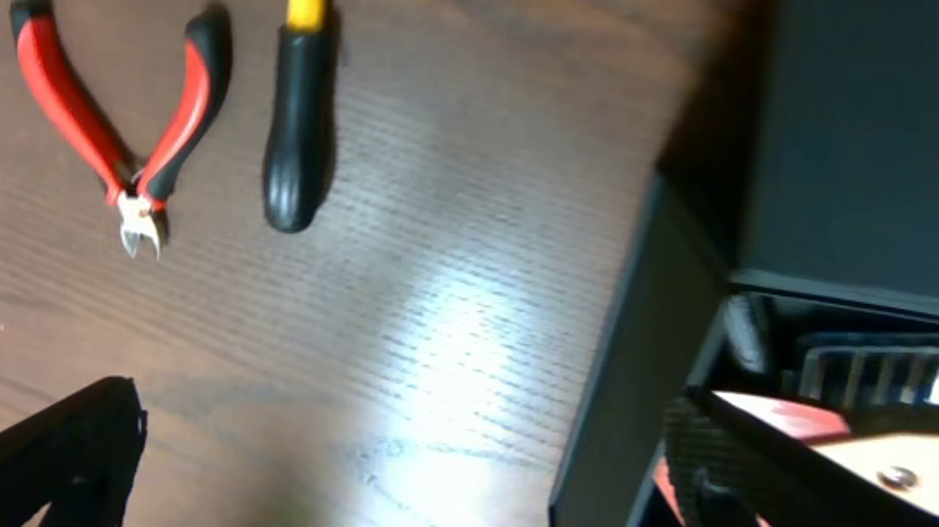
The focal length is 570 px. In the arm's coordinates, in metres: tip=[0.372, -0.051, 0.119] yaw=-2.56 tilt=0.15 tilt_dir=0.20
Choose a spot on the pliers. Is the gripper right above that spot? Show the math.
Pliers: at (140, 189)
Spot straight below the gripper: (452, 168)
Offset right in the image ≈ -0.126 m
Offset up in the image ≈ -0.013 m
Image right, in the arm's axes = (cos(yaw), sin(yaw)) = (cos(-2.56), sin(-2.56)) = (-0.836, -0.549)
Image up, in the arm's axes = (-sin(yaw), cos(yaw)) = (0.549, -0.836)
Move = offset right · image right + offset up · image up = -0.126 · (-0.836, -0.549) + (-0.013) · (0.549, -0.836) = (0.098, 0.080) m
Target = tip + move = (0.372, -0.051) + (0.098, 0.080) = (0.470, 0.029) m
Length of the move = √(0.098² + 0.080²) = 0.127 m
Lined up (within 0.02 m)? 0.127 ≥ 0.02, so no
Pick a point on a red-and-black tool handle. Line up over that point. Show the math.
Red-and-black tool handle: at (210, 27)
Spot straight below the gripper: (452, 168)
Offset right in the image ≈ -0.088 m
Offset up in the image ≈ 0.050 m
Image right, in the arm's axes = (cos(yaw), sin(yaw)) = (cos(-2.56), sin(-2.56)) = (-0.836, -0.549)
Image up, in the arm's axes = (-sin(yaw), cos(yaw)) = (0.549, -0.836)
Move = offset right · image right + offset up · image up = -0.088 · (-0.836, -0.549) + 0.050 · (0.549, -0.836) = (0.101, 0.007) m
Target = tip + move = (0.372, -0.051) + (0.101, 0.007) = (0.473, -0.044) m
Length of the move = √(0.101² + 0.007²) = 0.101 m
Lined up to begin with (within 0.02 m)? 0.101 ≥ 0.02, so no
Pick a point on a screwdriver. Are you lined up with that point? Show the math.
Screwdriver: at (299, 145)
Spot straight below the gripper: (452, 168)
Offset right in the image ≈ -0.054 m
Offset up in the image ≈ 0.012 m
Image right, in the arm's axes = (cos(yaw), sin(yaw)) = (cos(-2.56), sin(-2.56)) = (-0.836, -0.549)
Image up, in the arm's axes = (-sin(yaw), cos(yaw)) = (0.549, -0.836)
Move = offset right · image right + offset up · image up = -0.054 · (-0.836, -0.549) + 0.012 · (0.549, -0.836) = (0.052, 0.020) m
Target = tip + move = (0.372, -0.051) + (0.052, 0.020) = (0.424, -0.031) m
Length of the move = √(0.052² + 0.020²) = 0.056 m
Lined up (within 0.02 m)? 0.056 ≥ 0.02, so no
